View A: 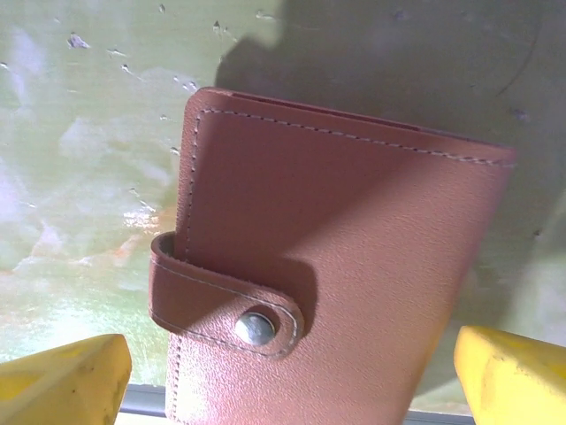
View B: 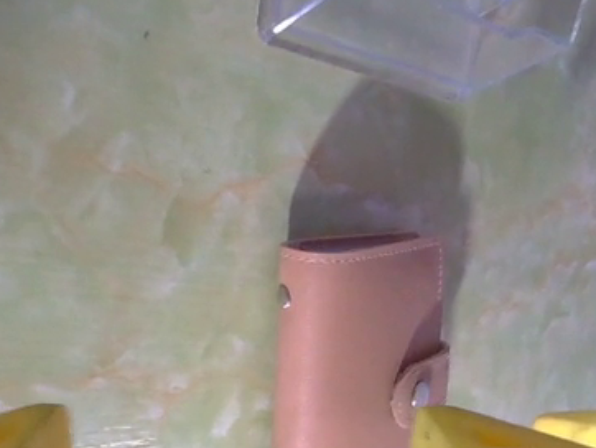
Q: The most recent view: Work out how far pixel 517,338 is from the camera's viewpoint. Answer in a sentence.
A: The camera is 32.3 cm from pixel 517,338.
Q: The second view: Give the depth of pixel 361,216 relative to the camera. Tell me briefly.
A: Looks like 24.1 cm.
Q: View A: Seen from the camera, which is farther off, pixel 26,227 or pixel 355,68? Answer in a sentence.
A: Pixel 26,227 is more distant.
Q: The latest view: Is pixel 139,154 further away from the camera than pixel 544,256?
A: no
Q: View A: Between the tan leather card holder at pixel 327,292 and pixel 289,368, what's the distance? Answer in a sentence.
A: I'd say 2.6 cm.
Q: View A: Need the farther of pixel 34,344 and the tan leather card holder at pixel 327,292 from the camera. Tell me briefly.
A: Probably pixel 34,344.
